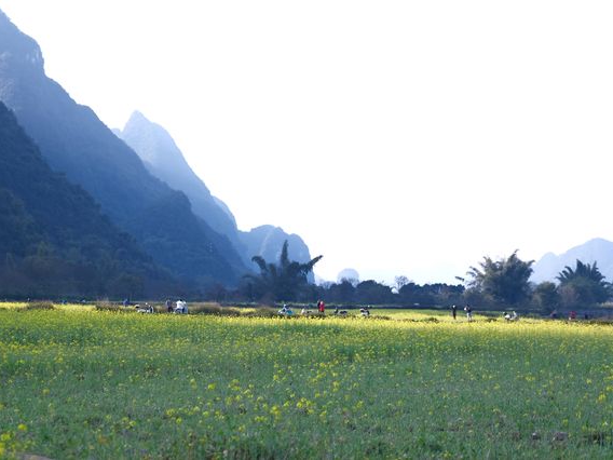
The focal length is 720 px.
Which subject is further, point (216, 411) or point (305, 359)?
point (305, 359)

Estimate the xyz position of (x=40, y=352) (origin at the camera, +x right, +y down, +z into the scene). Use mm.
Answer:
(-7725, 3559, 20701)

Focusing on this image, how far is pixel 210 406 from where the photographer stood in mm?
13161

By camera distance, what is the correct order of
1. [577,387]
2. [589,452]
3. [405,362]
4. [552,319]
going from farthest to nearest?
[552,319]
[405,362]
[577,387]
[589,452]

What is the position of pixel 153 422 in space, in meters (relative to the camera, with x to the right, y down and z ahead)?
(-2.50, 3.16, 11.72)

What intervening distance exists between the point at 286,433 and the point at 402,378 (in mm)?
6925

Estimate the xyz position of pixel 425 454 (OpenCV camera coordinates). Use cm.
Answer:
(173, 326, 1048)

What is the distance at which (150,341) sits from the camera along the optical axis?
985 inches

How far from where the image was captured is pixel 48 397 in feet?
46.3

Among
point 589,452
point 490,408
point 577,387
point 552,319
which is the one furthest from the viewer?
point 552,319

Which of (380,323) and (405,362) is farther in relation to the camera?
(380,323)

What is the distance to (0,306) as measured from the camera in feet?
148

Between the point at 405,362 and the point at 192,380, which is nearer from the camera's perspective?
the point at 192,380

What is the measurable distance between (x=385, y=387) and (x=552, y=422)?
412 cm

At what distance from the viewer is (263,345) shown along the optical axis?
24.6 m

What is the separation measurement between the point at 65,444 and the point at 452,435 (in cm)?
596

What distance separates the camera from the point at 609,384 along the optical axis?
17.1 metres

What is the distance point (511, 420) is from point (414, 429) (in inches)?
79.7

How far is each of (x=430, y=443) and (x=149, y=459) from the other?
14.2 ft

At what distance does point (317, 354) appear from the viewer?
22.4 m

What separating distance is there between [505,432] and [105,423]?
6.64 metres

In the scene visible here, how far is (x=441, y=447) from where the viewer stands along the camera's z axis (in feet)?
36.1

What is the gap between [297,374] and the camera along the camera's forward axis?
18.1m
